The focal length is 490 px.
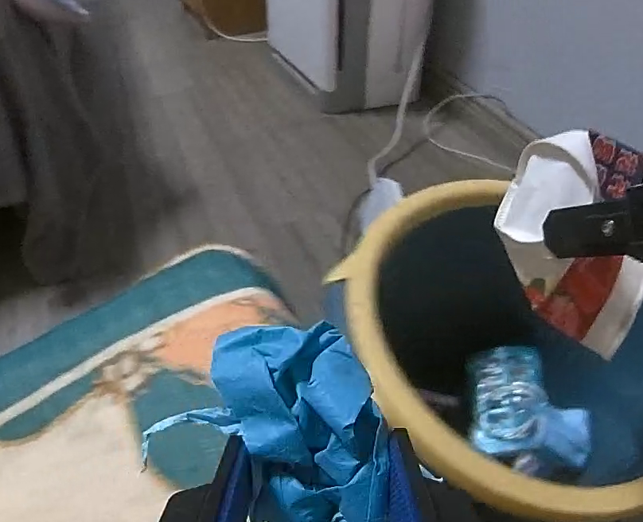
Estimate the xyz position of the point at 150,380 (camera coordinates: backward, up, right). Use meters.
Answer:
(-0.260, -0.066, -0.097)

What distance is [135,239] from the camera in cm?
71.1

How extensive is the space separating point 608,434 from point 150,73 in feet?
4.232

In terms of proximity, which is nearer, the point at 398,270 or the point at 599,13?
the point at 398,270

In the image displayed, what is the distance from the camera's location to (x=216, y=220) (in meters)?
0.742

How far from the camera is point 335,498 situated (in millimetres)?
107

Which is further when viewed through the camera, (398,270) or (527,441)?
(527,441)

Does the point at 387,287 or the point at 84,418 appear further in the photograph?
the point at 387,287

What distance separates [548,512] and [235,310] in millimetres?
211

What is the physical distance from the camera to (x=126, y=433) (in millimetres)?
239

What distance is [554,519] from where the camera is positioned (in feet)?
0.608

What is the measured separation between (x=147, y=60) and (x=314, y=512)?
57.00 inches

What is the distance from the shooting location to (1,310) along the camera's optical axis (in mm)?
606

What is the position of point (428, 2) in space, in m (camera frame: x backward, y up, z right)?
(-0.894, 0.537, 0.215)

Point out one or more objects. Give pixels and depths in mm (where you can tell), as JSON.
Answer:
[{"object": "clear plastic bottle", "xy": [502, 392]}, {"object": "crumpled blue paper wad", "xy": [305, 432], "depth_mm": 110}, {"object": "cup", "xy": [582, 256]}]

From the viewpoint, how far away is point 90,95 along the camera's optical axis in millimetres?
1132

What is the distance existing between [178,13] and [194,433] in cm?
188.1

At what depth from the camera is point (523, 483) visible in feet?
0.633
